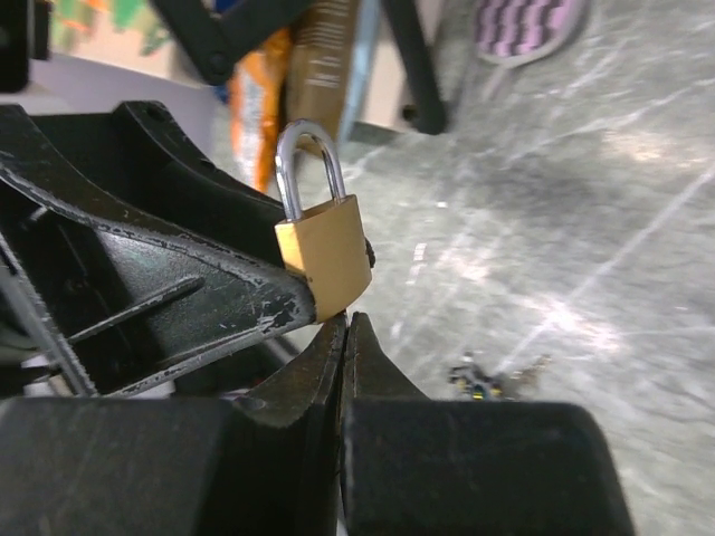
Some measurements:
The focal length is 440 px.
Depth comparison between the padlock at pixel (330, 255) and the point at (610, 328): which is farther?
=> Looks like the point at (610, 328).
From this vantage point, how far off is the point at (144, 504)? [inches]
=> Maybe 1.2 inches.
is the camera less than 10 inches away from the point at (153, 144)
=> yes
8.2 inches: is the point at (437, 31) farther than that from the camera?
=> yes
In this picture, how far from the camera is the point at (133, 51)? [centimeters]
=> 31.3 centimeters from the camera.
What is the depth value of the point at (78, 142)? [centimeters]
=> The camera is 16.4 centimeters from the point at (78, 142).
